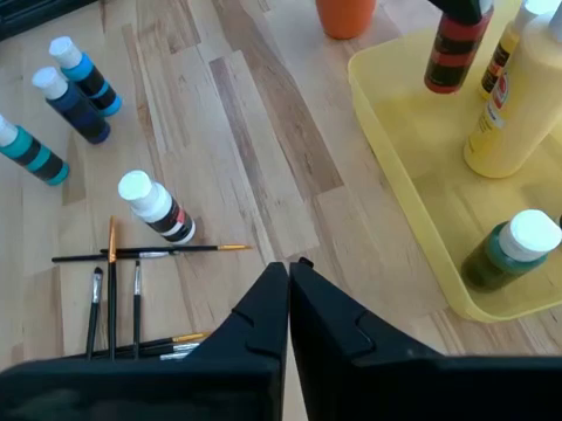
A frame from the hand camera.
> Let me know the depth of pixel (468,167).
I'd say 36.4 cm.
> Pixel (186,50): less than 20 cm from camera? True or false?
False.
> Pixel (333,273) is how far from the camera?
It's 34.2 cm away.
> I'm checking: pixel (436,292) further than 72 cm from the camera? True or false?
False.
> Determine whether pixel (409,331) is located at a distance greater than 50 cm from the camera. True or false?
False.
> How far is pixel (431,181) from where the picture was taken?
Pixel (431,181) sits about 36.4 cm away.
